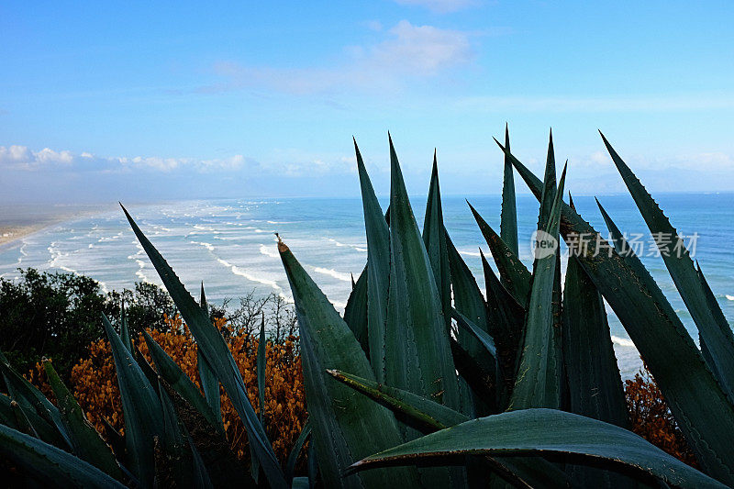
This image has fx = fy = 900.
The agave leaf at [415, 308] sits 260 cm from the camera.
